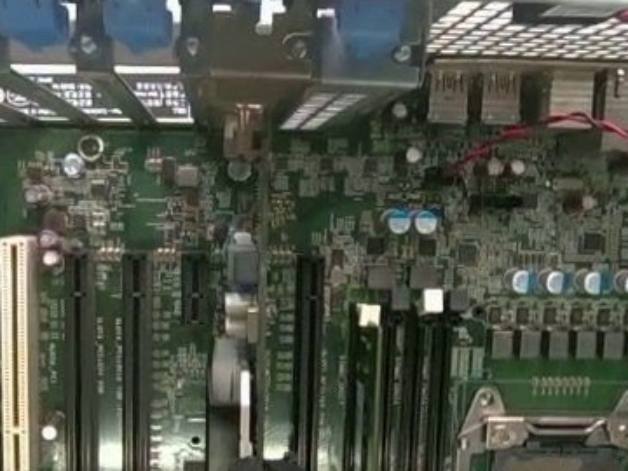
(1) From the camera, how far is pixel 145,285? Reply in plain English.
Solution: From the lens, pixel 145,285 is about 23.9 cm away.
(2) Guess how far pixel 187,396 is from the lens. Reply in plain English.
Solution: From the viewpoint of this photo, pixel 187,396 is 24.4 cm away.
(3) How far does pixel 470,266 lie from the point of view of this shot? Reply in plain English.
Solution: The estimated depth of pixel 470,266 from the camera is 25.6 cm.
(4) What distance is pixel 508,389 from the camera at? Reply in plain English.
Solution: Relative to the camera, pixel 508,389 sits at a depth of 26.1 cm.
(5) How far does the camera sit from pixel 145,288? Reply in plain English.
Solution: The estimated depth of pixel 145,288 from the camera is 23.9 cm.
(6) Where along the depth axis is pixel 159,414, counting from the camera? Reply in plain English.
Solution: The camera sees pixel 159,414 at a depth of 24.3 cm.
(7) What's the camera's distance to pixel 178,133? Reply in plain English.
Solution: Pixel 178,133 sits 24.0 cm from the camera.
